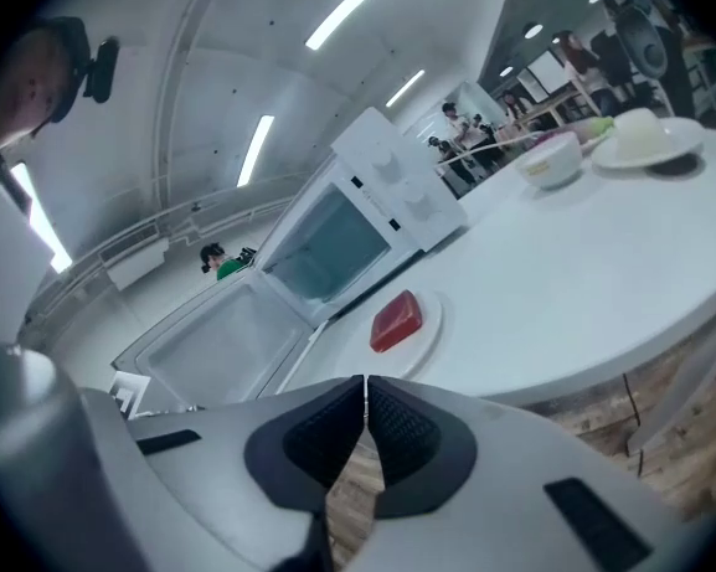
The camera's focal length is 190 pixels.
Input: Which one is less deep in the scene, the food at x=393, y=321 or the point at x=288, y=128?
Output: The food at x=393, y=321
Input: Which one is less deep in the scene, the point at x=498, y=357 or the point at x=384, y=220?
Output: The point at x=498, y=357
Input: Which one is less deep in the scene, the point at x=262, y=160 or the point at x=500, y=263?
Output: The point at x=500, y=263
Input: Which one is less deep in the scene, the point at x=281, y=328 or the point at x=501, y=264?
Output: The point at x=501, y=264
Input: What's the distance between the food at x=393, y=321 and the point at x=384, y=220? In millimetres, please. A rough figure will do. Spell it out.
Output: Two hundred twelve millimetres
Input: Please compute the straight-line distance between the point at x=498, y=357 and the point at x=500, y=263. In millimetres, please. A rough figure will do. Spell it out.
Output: One hundred nine millimetres
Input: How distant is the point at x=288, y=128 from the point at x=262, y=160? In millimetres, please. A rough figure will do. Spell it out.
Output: Eight hundred sixty-four millimetres
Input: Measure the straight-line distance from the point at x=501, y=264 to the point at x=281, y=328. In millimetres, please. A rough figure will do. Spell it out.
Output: Four hundred twenty-seven millimetres
